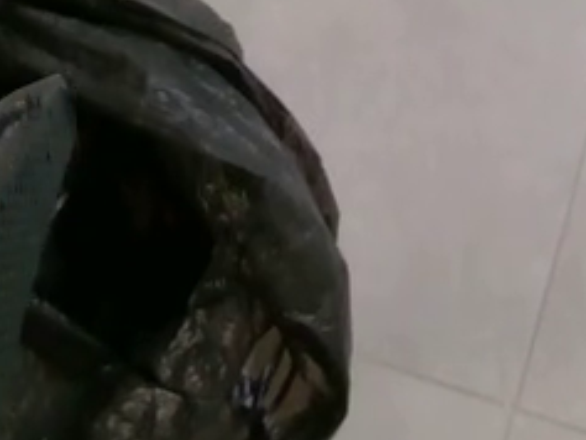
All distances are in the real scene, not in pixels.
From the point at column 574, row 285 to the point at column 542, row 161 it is 8.2 cm.
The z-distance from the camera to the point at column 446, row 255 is 52.8 cm.
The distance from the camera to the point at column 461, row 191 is 52.6 cm.
